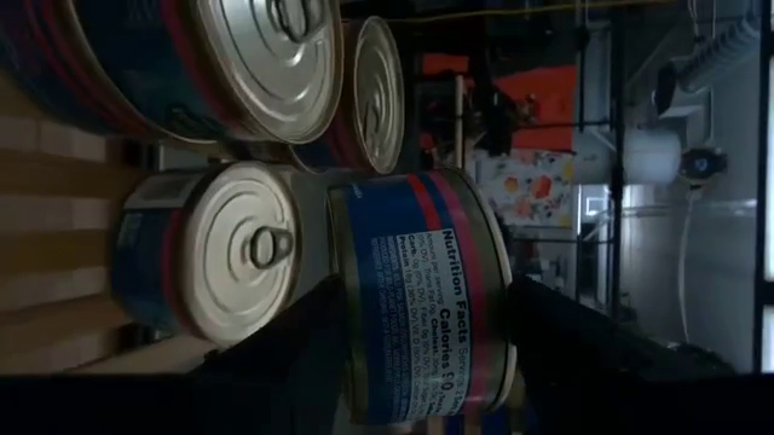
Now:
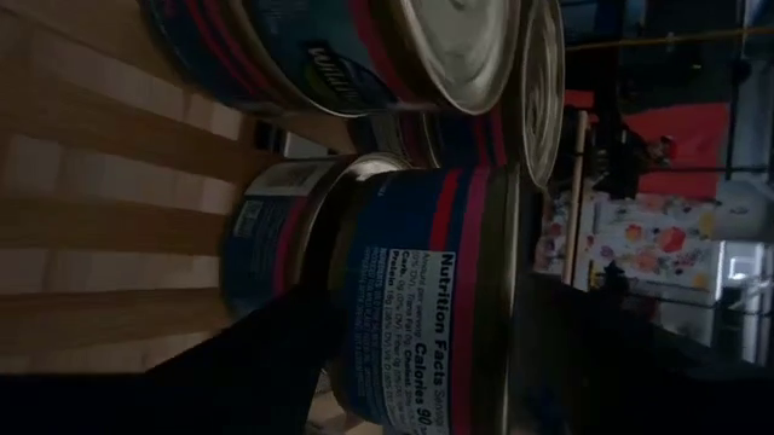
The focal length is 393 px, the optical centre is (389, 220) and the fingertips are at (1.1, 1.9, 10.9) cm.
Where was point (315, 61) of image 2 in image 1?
[178, 116]
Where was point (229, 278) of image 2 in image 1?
[119, 282]
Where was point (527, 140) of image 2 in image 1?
[371, 139]
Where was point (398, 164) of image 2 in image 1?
[264, 170]
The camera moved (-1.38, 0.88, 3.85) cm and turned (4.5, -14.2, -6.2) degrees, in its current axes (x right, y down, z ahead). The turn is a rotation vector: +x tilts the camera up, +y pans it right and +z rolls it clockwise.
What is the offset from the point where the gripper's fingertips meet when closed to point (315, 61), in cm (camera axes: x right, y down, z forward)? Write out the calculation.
Same point in image 1: (178, 116)
Lens distortion: small
With the camera's turn undone = (178, 116) rotated by (-4.5, 14.2, 6.2) degrees = (302, 141)
Shift in y = 141 - 61 = 80 px
Pixels from centre = 141 - 220 = -79 px
Depth = (focal length * move down - pixels from centre * move ahead) / shift = (393 * 0.88 - (-79) * 3.85) / 80 = (345.84 - (-304.15)) / 80 = 649.99 / 80 = 8.1 cm
Right of the camera = (x - centre x) * depth / focal length = (315 - 389) * 8.1 / 393 = -1.5 cm
Down from the camera = (y - centre y) * depth / focal length = (61 - 220) * 8.1 / 393 = -3.3 cm
Offset = (right, down, depth) - fingertips = (-1.5, -3.3, 8.1) - (1.1, 1.9, 10.9) = (-2.6, -5.2, -2.8) cm
Between the fingers? no
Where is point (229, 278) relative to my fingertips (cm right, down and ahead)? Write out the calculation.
Same point in image 1: (119, 282)
Lens distortion: small
With the camera's turn undone = (119, 282) rotated by (-4.5, 14.2, 6.2) degrees = (236, 283)
Shift in x = 236 - 229 = 7 px, too small to triangulate
Depth by eye ~ 13.6 cm
Right of the camera = (x - centre x) * depth / focal length = (229 - 389) * 13.6 / 393 = -5.5 cm
Down from the camera = (y - centre y) * depth / focal length = (278 - 220) * 13.6 / 393 = 2.0 cm
Offset = (right, down, depth) - fingertips = (-5.5, 2.0, 13.6) - (1.1, 1.9, 10.9) = (-6.6, 0.1, 2.7) cm
Between the fingers? no
